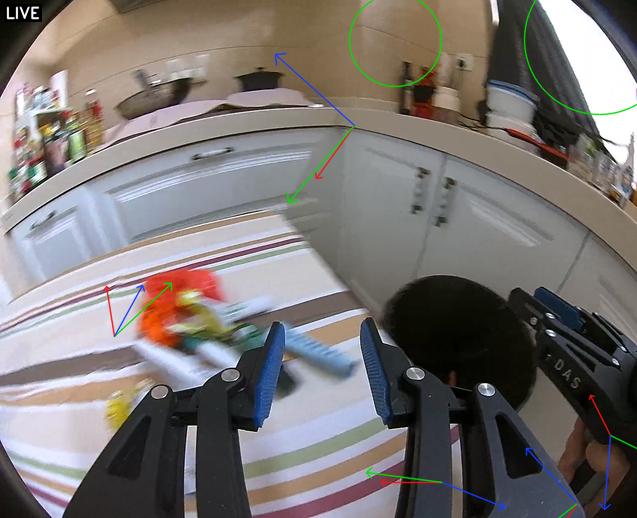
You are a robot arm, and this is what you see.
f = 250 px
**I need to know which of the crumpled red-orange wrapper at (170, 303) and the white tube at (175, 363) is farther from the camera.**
The crumpled red-orange wrapper.

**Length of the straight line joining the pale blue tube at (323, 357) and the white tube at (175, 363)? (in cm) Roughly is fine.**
12 cm.

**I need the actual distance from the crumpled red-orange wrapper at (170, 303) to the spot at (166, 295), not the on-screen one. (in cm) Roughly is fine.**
1 cm.

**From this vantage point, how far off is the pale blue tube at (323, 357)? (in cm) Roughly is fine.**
19 cm.

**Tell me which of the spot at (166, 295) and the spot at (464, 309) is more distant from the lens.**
The spot at (464, 309).

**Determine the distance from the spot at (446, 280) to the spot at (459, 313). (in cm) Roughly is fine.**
8 cm.

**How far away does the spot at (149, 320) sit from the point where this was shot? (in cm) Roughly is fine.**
18 cm.

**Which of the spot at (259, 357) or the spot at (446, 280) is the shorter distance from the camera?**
The spot at (259, 357).

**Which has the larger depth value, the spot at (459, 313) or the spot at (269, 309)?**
The spot at (459, 313).

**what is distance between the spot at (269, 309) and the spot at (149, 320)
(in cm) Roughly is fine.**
12 cm.

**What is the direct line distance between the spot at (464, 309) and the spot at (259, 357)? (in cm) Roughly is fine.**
42 cm.

